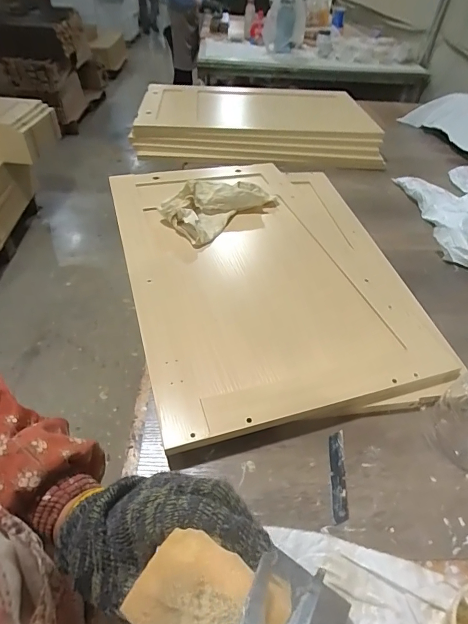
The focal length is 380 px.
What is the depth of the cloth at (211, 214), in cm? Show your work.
Endpoints: (176, 231), (258, 185)
Physical span: about 17.8 cm
Span in pixels = sqrt((258 - 176)^2 + (231 - 185)^2) = 94 px
Depth = focal length * physical span / span in pixels = 380 * 17.8 / 94 = 72.0 cm
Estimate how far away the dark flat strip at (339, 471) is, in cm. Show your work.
Endpoints: (335, 432), (340, 524)
Physical span: about 9.8 cm
Span in pixels = sqrt((340 - 335)^2 + (524 - 432)^2) = 92 px
Depth = focal length * physical span / span in pixels = 380 * 9.8 / 92 = 40.5 cm
